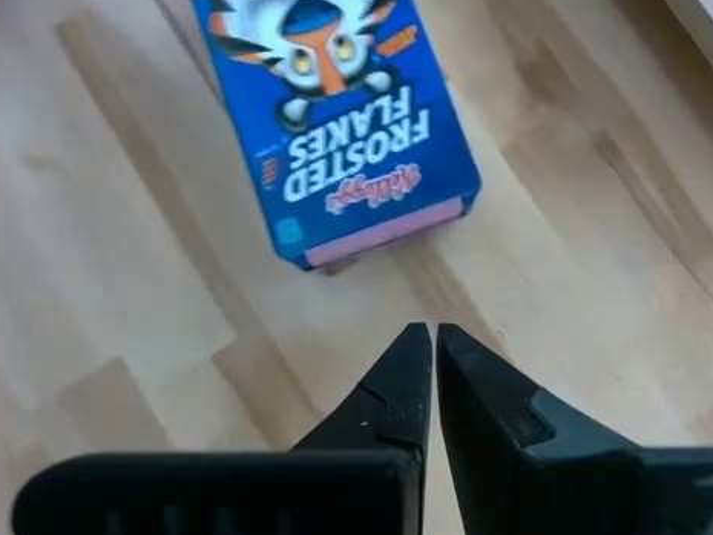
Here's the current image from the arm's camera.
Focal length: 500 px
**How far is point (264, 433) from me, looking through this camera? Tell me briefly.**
Roughly 19.9 cm.

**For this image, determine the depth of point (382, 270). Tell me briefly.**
Depth: 20.1 cm.

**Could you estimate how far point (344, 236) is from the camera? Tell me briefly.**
Somewhere near 16.2 cm.

